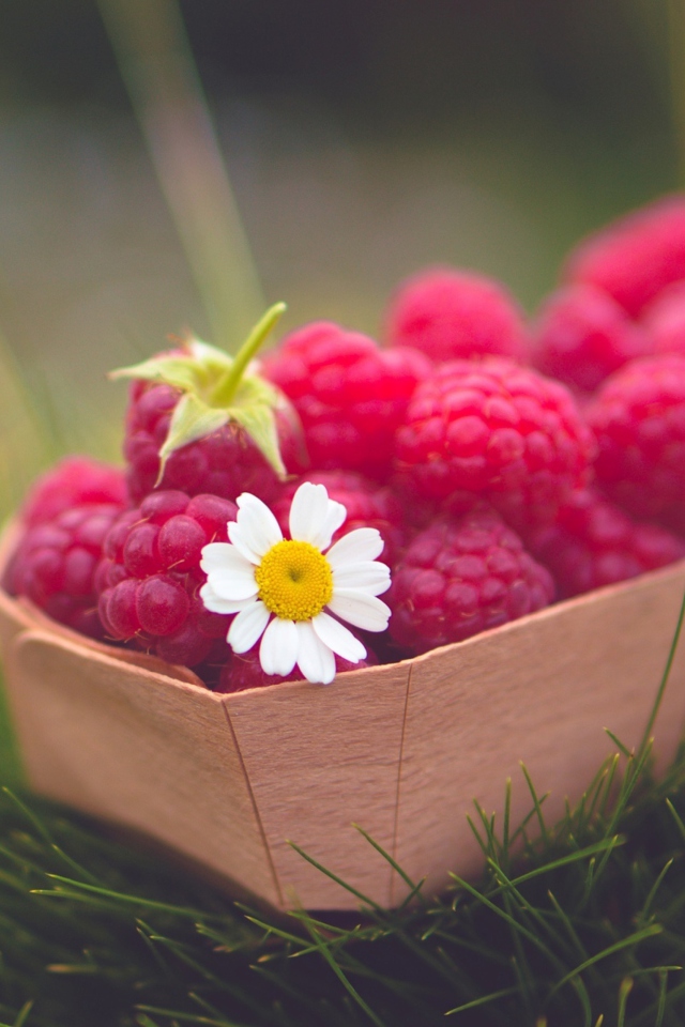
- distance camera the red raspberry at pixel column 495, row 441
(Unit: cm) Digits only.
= 14.9
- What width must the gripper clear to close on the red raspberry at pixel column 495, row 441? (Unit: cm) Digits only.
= 2.2
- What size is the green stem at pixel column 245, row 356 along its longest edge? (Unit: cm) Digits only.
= 1.4
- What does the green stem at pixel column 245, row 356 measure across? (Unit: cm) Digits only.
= 0.2
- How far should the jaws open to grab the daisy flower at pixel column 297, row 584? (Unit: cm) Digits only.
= 1.9
